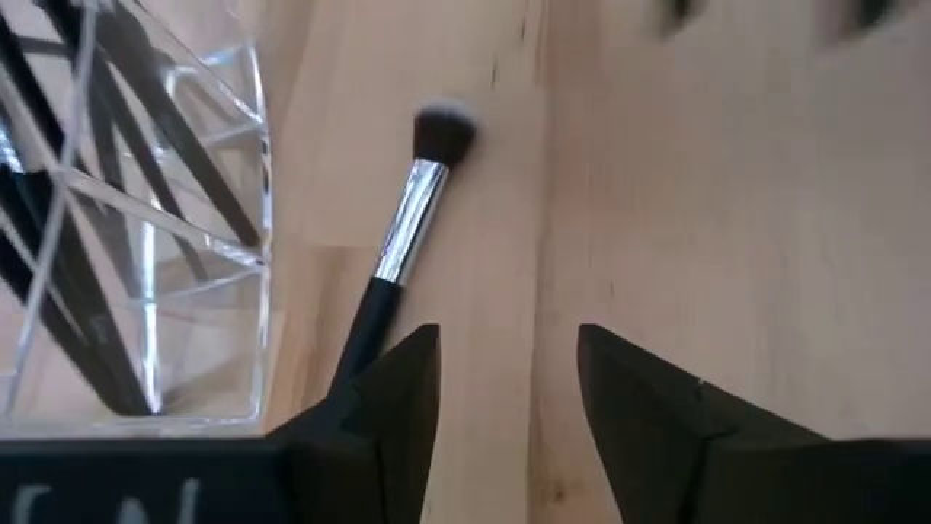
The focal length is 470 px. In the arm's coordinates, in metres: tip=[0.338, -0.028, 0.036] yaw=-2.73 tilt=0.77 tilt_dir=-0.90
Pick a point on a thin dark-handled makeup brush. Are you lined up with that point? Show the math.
Thin dark-handled makeup brush: at (444, 124)
Going straight down, the gripper lands at: (533, 377)
Offset right in the image ≈ -0.026 m
Offset up in the image ≈ 0.090 m
Image right, in the arm's axes = (cos(yaw), sin(yaw)) = (cos(-2.73), sin(-2.73)) = (-0.916, -0.400)
Image up, in the arm's axes = (-sin(yaw), cos(yaw)) = (0.400, -0.916)
Move = offset right × image right + offset up × image up = -0.026 × (-0.916, -0.400) + 0.090 × (0.400, -0.916) = (0.060, -0.072) m
Goal = tip + move = (0.338, -0.028) + (0.060, -0.072) = (0.398, -0.100) m
Length of the move = √(0.060² + (-0.072)²) = 0.094 m
Lined up (within 0.02 m)? 0.094 ≥ 0.02, so no
